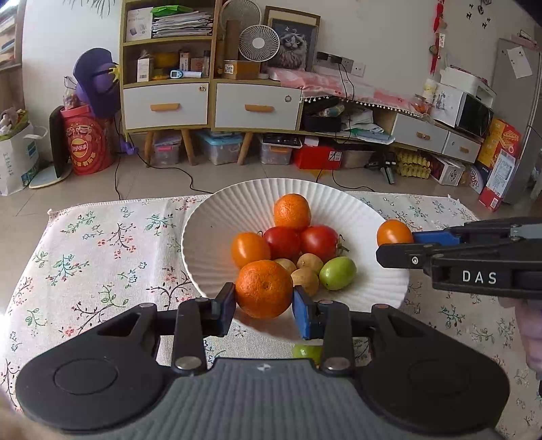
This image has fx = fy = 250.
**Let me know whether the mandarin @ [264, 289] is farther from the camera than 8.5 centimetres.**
Yep.

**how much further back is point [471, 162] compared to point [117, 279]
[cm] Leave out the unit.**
111.7

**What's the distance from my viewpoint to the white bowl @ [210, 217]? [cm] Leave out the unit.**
24.0

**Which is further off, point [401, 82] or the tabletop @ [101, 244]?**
point [401, 82]

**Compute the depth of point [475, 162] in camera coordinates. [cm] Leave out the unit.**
137.3

